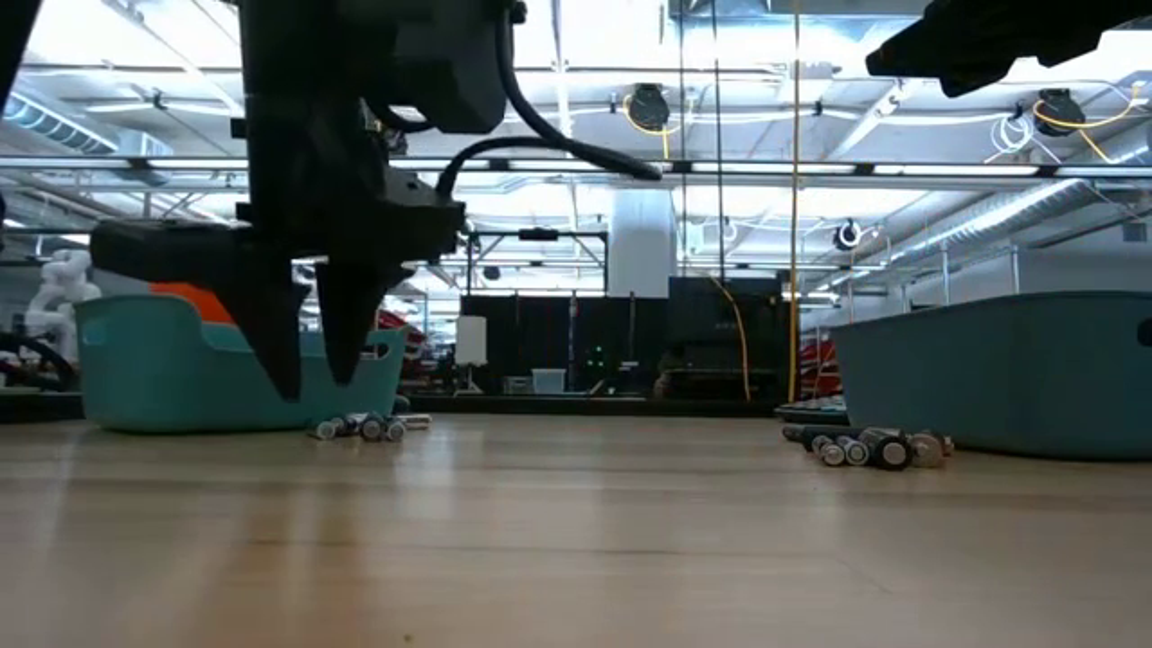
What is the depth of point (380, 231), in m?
0.257
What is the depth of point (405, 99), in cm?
26.7
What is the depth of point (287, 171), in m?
0.278
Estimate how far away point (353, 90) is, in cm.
28.7
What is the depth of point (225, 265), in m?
0.246
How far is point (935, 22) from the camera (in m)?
0.285
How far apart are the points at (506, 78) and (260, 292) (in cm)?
15.1
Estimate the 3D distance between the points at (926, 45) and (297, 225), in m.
0.315
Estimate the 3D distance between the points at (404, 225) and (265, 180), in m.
0.080
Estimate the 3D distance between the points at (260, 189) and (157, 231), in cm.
6.4
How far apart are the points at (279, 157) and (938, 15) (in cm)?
32.2
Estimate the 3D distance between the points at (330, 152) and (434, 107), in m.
0.055
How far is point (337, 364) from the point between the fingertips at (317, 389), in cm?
2.0
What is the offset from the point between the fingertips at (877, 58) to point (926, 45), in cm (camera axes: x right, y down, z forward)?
1.5, 0.2, -1.8
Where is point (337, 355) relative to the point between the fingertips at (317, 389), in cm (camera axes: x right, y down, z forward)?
0.6, -1.9, 1.2
